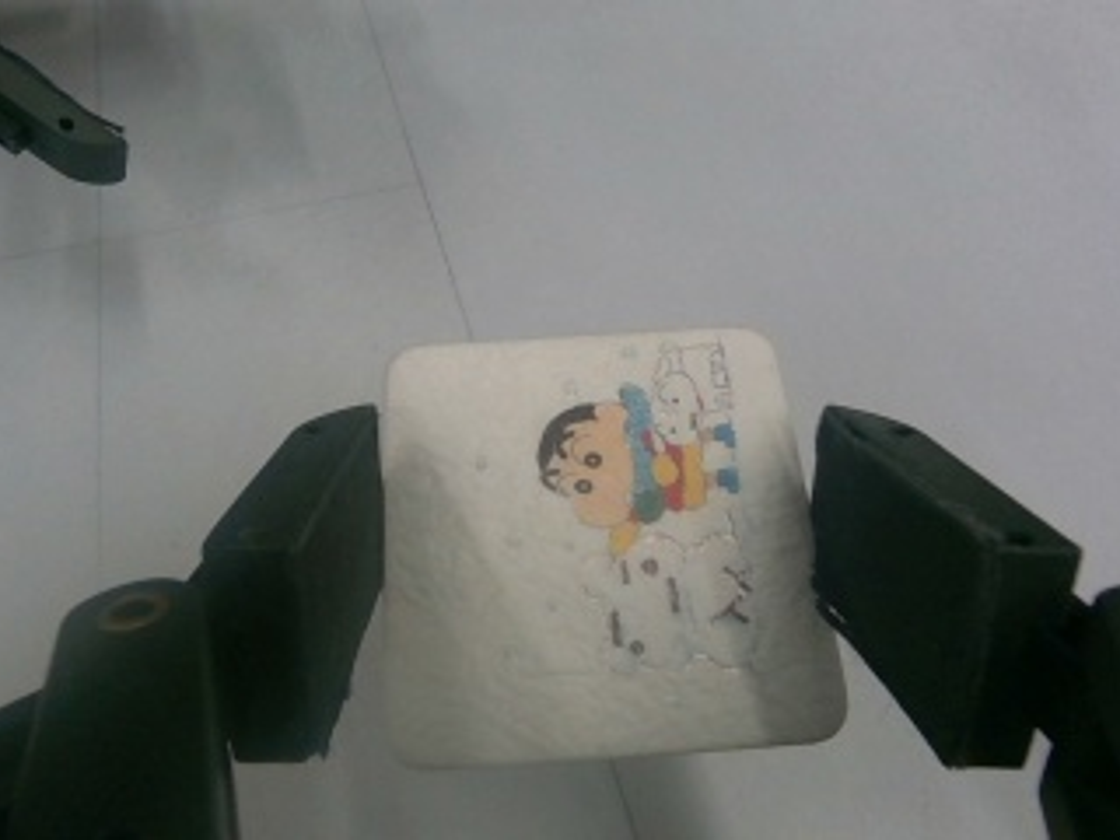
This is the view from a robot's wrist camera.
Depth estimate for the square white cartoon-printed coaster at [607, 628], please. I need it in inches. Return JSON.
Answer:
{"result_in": 3.3}
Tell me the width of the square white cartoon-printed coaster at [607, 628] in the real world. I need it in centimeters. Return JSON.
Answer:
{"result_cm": 4.9}
